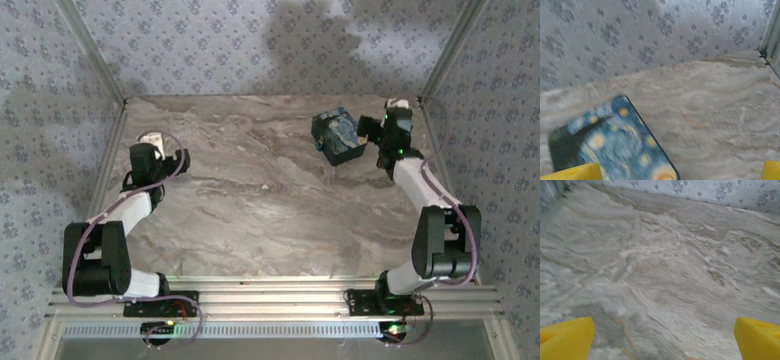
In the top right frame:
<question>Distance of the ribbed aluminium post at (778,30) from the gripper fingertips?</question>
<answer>Around 0.442 m, I'd say.</answer>
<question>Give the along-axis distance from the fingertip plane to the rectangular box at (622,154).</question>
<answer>0.103 m forward.</answer>
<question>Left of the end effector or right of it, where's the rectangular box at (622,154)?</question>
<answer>From what I can see, left.</answer>
